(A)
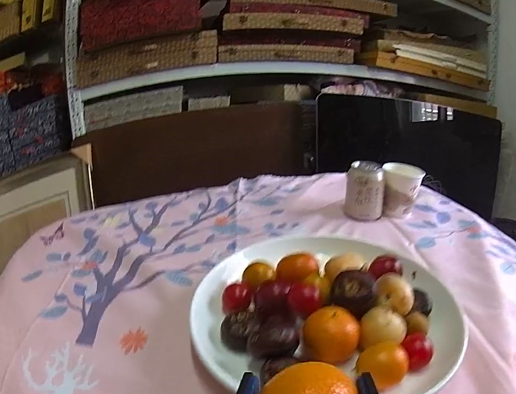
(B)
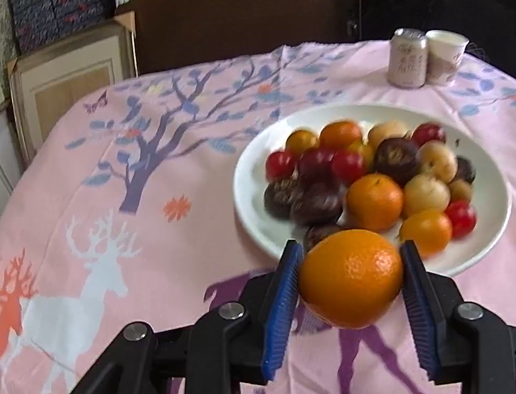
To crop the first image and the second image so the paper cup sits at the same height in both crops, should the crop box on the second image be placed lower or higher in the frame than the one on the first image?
higher

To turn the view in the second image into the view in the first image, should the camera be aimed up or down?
up

